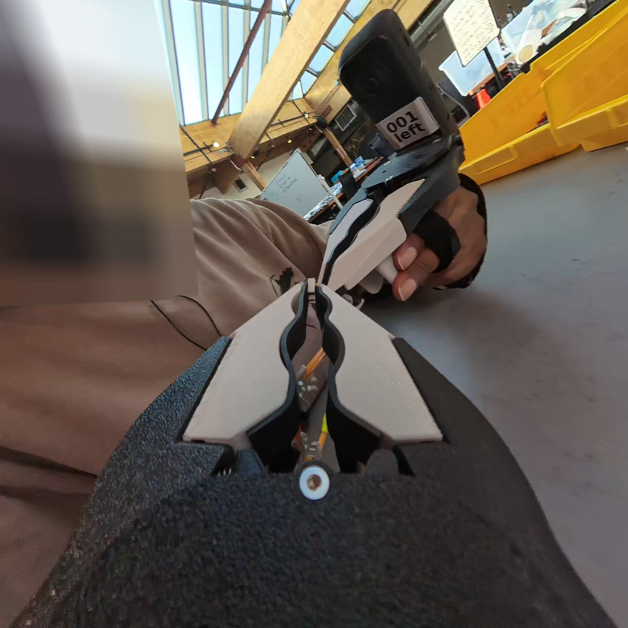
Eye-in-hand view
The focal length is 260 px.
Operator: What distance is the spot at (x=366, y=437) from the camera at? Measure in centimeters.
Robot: It's 6.6 centimeters away.
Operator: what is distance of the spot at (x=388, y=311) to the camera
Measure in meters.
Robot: Maybe 0.363 meters.
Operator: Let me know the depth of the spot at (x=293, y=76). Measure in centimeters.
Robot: Roughly 462.9 centimeters from the viewpoint.
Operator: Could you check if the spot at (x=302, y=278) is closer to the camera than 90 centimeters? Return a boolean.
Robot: True
